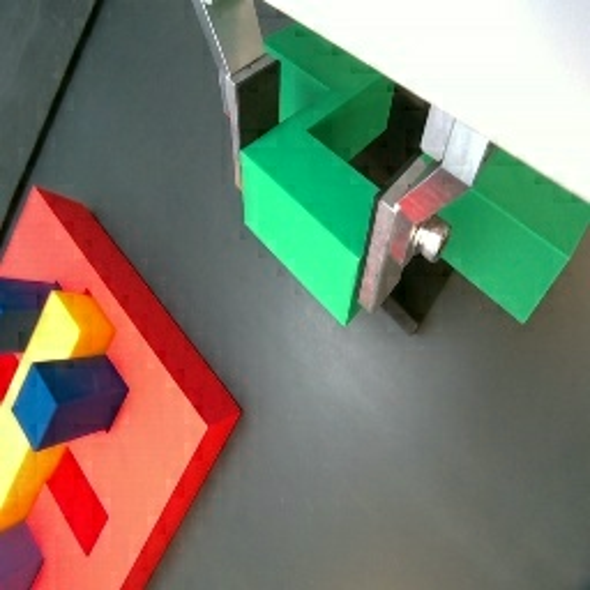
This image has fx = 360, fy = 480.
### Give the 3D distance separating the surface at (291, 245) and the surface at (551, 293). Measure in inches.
7 inches

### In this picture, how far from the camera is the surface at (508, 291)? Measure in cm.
16 centimeters

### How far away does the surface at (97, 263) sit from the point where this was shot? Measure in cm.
30 centimeters

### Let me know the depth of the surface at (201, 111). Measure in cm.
32 centimeters

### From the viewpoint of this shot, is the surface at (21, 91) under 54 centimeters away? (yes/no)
yes

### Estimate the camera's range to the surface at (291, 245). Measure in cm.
16 centimeters

